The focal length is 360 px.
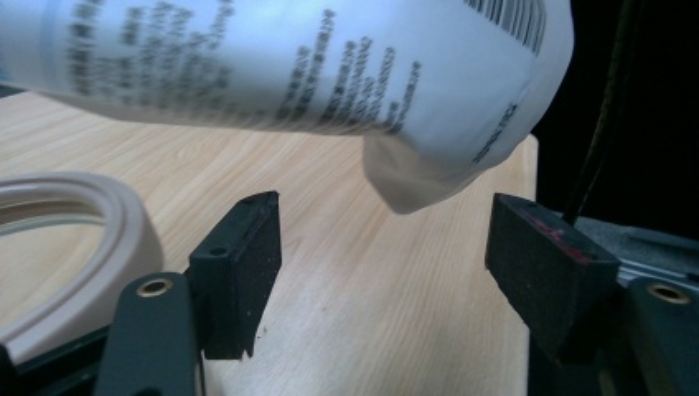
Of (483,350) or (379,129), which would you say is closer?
(379,129)

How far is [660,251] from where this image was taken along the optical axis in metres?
1.12

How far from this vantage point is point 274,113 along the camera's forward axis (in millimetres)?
77

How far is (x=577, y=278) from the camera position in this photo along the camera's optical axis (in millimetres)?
66

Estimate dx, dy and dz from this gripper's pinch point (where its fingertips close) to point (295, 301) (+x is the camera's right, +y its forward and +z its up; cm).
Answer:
(-3.8, 7.2, -4.6)

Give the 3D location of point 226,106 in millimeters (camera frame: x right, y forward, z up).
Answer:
(-25, 74, 19)

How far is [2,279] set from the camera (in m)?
0.20

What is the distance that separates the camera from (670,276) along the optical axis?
1039mm

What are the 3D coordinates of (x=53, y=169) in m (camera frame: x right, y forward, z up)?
(-0.246, 0.294, 0.024)

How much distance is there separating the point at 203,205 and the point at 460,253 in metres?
0.18

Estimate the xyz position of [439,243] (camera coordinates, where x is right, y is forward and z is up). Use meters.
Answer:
(0.055, 0.221, -0.028)

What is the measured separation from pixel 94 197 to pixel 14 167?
28.4 centimetres

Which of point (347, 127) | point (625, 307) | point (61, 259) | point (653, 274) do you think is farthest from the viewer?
point (653, 274)

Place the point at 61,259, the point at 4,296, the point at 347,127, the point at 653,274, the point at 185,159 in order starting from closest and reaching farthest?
the point at 347,127 → the point at 4,296 → the point at 61,259 → the point at 185,159 → the point at 653,274

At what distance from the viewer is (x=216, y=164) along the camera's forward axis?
301 millimetres

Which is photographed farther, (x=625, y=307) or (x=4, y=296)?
(x=4, y=296)

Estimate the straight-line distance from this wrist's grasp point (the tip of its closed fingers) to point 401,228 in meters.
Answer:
0.12

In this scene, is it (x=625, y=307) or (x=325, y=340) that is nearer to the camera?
(x=625, y=307)

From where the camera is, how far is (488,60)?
0.09 meters

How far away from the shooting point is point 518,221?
8.7 centimetres

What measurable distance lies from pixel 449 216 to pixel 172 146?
25.4 cm

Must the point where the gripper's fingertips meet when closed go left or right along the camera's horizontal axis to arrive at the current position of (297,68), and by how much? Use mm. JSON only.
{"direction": "left", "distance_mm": 20}

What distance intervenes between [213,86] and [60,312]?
0.172 ft

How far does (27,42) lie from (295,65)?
4.5cm

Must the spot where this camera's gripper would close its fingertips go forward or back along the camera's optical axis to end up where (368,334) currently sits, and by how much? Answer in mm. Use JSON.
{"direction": "forward", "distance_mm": 56}

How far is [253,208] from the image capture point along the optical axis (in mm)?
91

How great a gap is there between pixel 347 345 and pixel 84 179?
12.2 centimetres
